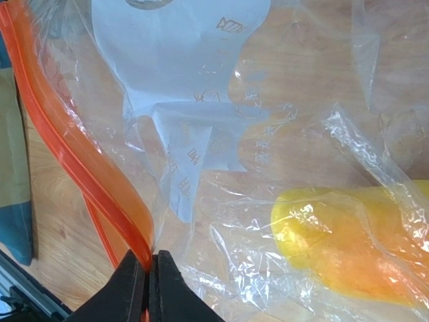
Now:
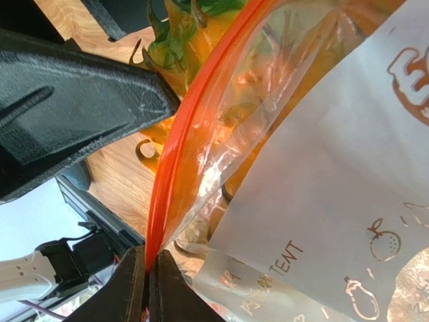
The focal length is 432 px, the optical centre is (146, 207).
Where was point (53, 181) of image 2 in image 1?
out of view
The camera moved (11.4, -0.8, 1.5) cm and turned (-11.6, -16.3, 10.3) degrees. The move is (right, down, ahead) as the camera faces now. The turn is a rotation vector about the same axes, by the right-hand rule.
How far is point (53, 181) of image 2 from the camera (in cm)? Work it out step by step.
Same point in image 1: out of view, so can't triangulate
Depth by eye ~ 102.7 cm
